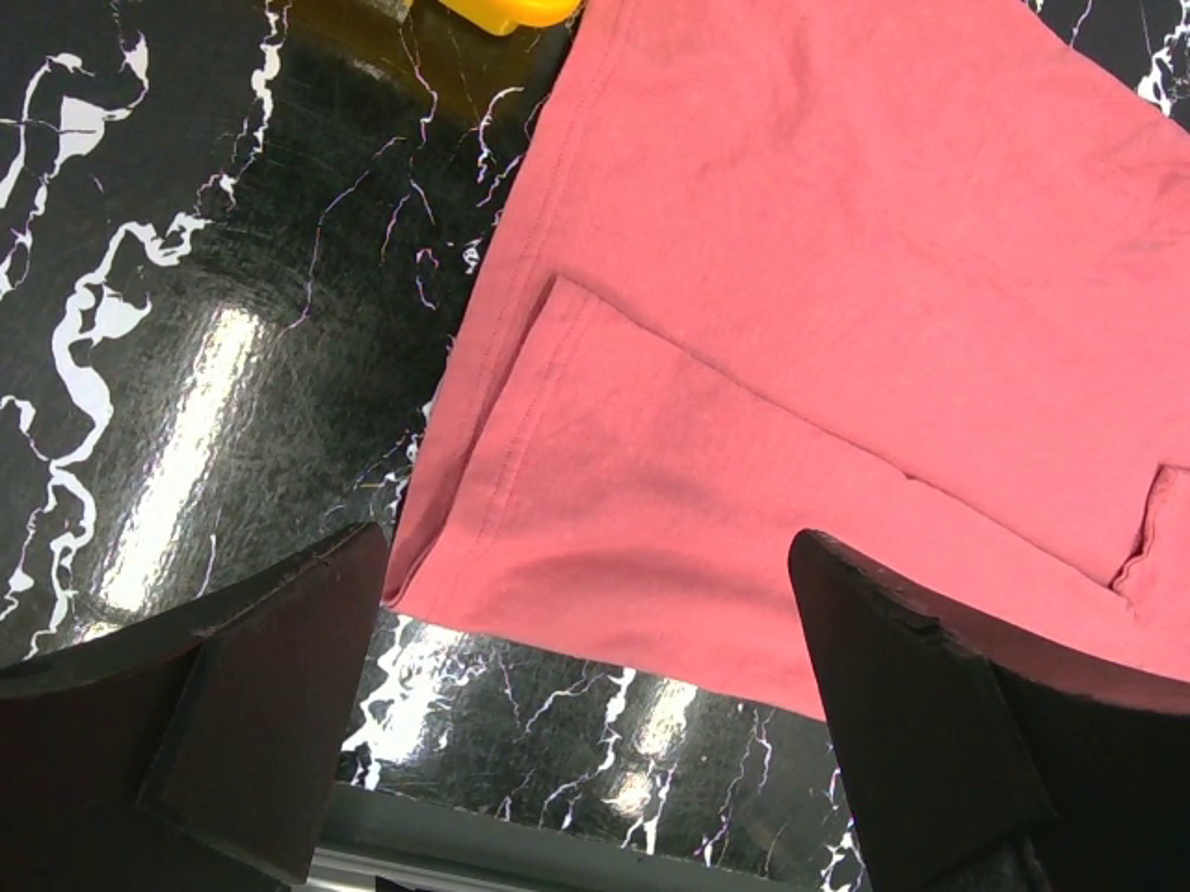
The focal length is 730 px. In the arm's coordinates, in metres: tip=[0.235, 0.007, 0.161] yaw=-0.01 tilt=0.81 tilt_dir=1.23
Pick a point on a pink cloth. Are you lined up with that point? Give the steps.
Pink cloth: pixel (837, 268)
Where the gripper would land if it went straight down: (477, 462)
Gap right in the picture ≈ 0.166 m
Gap up in the picture ≈ 0.085 m
Picture right, in the arm's axes = (cos(yaw), sin(yaw)) = (cos(-0.01), sin(-0.01)) = (1.000, -0.010)
Picture up, in the arm's axes = (-sin(yaw), cos(yaw)) = (0.010, 1.000)
Move = gap right * picture right + gap up * picture up = 0.166 * (1.000, -0.010) + 0.085 * (0.010, 1.000) = (0.167, 0.083) m
Target = tip + move = (0.235, 0.007) + (0.167, 0.083) = (0.402, 0.090) m
Length of the move = sqrt(0.167^2 + 0.083^2) = 0.186 m
Lined up (within 0.02 m)? 0.186 >= 0.02, so no
